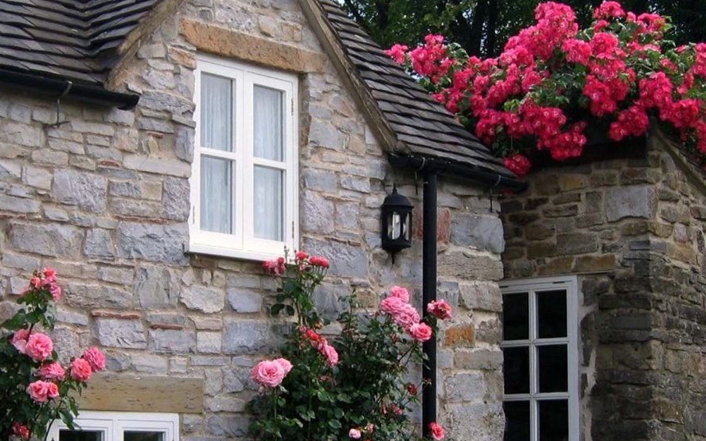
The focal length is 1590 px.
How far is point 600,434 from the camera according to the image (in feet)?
40.2

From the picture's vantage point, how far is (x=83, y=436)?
367 inches

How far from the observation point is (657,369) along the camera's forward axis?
39.8ft

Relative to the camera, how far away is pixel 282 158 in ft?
34.9

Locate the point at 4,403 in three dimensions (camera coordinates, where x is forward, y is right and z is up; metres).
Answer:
(8.58, -1.89, -0.99)

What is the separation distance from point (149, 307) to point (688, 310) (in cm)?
491

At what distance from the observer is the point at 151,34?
32.4ft

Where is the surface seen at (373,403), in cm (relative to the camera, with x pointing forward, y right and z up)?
(1044, 13, -120)

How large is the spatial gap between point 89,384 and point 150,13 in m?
2.33

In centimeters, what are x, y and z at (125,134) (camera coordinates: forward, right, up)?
(965, -138, 52)

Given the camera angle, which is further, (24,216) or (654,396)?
(654,396)

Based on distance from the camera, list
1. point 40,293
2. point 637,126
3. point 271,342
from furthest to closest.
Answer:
point 637,126 > point 271,342 > point 40,293

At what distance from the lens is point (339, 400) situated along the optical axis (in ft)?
33.5

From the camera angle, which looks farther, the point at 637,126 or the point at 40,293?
the point at 637,126

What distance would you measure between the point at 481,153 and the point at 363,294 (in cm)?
186

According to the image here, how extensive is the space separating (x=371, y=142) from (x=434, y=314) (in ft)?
4.22

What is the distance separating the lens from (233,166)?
408 inches

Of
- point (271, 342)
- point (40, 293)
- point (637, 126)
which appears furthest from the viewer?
point (637, 126)

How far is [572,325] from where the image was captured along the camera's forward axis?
1253 cm

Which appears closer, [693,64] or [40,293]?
[40,293]

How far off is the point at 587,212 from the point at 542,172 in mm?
544

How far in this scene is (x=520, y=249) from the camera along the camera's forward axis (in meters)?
12.9

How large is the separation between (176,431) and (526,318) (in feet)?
13.6
